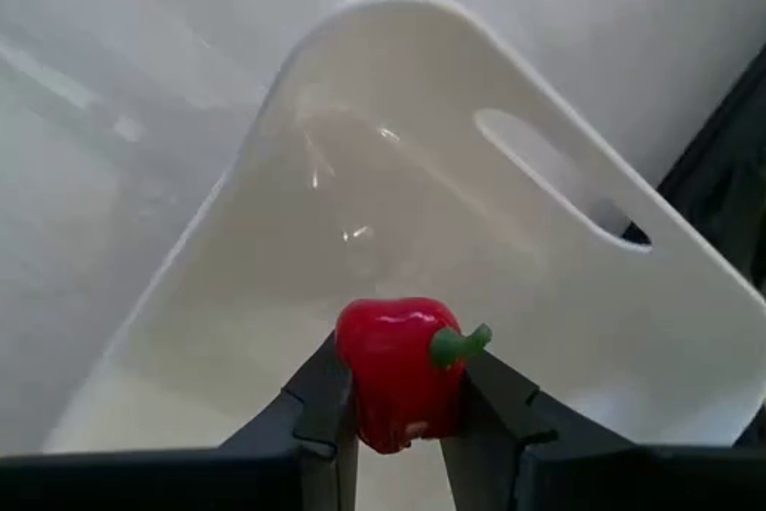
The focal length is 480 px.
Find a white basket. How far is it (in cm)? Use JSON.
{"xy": [422, 164], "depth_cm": 17.0}
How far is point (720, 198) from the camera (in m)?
0.182
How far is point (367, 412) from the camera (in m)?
0.085
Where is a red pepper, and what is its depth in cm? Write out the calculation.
Pixel: (403, 343)
Opposite edges: (411, 297), (418, 437)
Apparent size = sqrt((418 - 411)^2 + (437 - 297)^2) = 140 px
Actual size: about 2.5 cm
Distance = focal length * actual size / apparent size = 480 * 2.5 / 140 = 8.6 cm
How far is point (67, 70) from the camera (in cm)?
14.1
